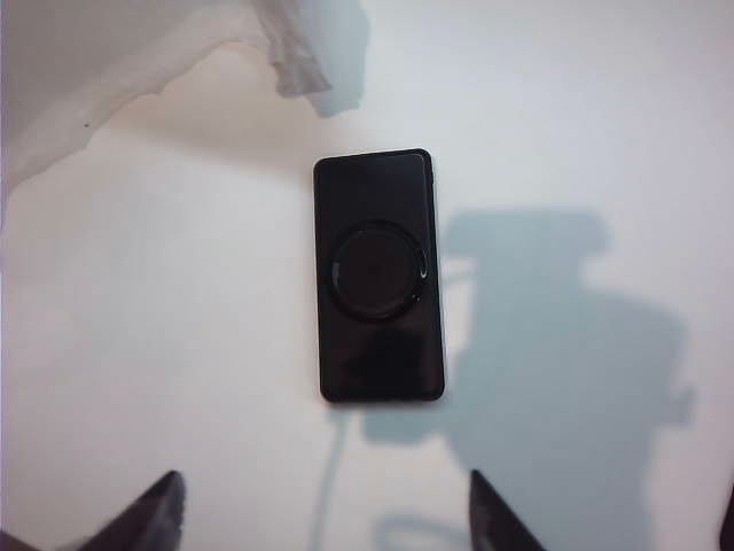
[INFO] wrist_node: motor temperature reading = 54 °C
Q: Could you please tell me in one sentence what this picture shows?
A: The picture shows a black rectangular device with a raised circular ring on its face, lying on a white surface.
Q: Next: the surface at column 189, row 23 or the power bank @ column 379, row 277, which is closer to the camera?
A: The power bank @ column 379, row 277.
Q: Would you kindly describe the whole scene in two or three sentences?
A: A black rectangular device with rounded corners and a circular ring lies on a plain white surface. A pale, crumpled, sheet-like material is at the upper left, and a soft bluish-grey shadow falls to the right of the device. Blurry dark gripper tips are visible along the bottom edge.
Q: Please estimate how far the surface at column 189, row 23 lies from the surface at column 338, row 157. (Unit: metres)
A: 0.147 m.
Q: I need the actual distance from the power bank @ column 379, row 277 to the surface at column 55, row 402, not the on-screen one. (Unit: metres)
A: 0.227 m.
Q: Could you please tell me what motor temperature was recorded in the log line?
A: 54 °C
